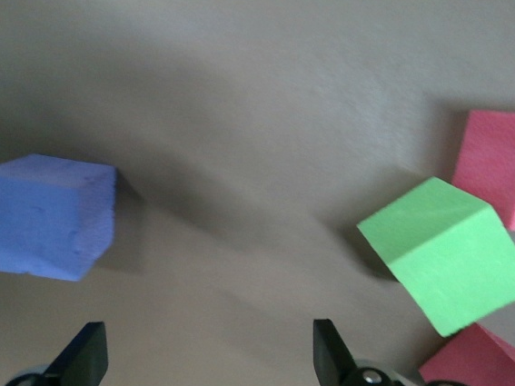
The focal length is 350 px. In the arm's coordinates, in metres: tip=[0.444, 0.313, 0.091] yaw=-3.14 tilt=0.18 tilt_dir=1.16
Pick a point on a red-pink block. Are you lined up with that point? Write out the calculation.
Red-pink block: pixel (479, 359)
Going straight down, the gripper lands at: (226, 242)
Offset right in the image ≈ 0.179 m
Offset up in the image ≈ -0.076 m
Image right, in the arm's axes = (cos(yaw), sin(yaw)) = (cos(-3.14), sin(-3.14)) = (-1.000, -0.002)
Image up, in the arm's axes = (-sin(yaw), cos(yaw)) = (0.002, -1.000)
Move = offset right · image right + offset up · image up = 0.179 · (-1.000, -0.002) + (-0.076) · (0.002, -1.000) = (-0.179, 0.076) m
New position = tip + move = (0.444, 0.313) + (-0.179, 0.076) = (0.265, 0.389) m
Length of the move = √((-0.179)² + 0.076²) = 0.194 m
Lined up (within 0.02 m)? 0.194 ≥ 0.02, so no
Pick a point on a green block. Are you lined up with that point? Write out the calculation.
Green block: pixel (440, 238)
Going straight down, the gripper lands at: (226, 242)
Offset right in the image ≈ 0.119 m
Offset up in the image ≈ 0.029 m
Image right, in the arm's axes = (cos(yaw), sin(yaw)) = (cos(-3.14), sin(-3.14)) = (-1.000, -0.002)
Image up, in the arm's axes = (-sin(yaw), cos(yaw)) = (0.002, -1.000)
Move = offset right · image right + offset up · image up = 0.119 · (-1.000, -0.002) + 0.029 · (0.002, -1.000) = (-0.119, -0.029) m
New position = tip + move = (0.444, 0.313) + (-0.119, -0.029) = (0.325, 0.284) m
Length of the move = √((-0.119)² + (-0.029)²) = 0.122 m
Lined up (within 0.02 m)? 0.122 ≥ 0.02, so no
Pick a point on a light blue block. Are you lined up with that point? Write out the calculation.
Light blue block: pixel (44, 217)
Going straight down, the gripper lands at: (226, 242)
Offset right in the image ≈ -0.095 m
Offset up in the image ≈ 0.039 m
Image right, in the arm's axes = (cos(yaw), sin(yaw)) = (cos(-3.14), sin(-3.14)) = (-1.000, -0.002)
Image up, in the arm's axes = (-sin(yaw), cos(yaw)) = (0.002, -1.000)
Move = offset right · image right + offset up · image up = -0.095 · (-1.000, -0.002) + 0.039 · (0.002, -1.000) = (0.095, -0.039) m
New position = tip + move = (0.444, 0.313) + (0.095, -0.039) = (0.539, 0.274) m
Length of the move = √(0.095² + (-0.039)²) = 0.103 m
Lined up (within 0.02 m)? 0.103 ≥ 0.02, so no
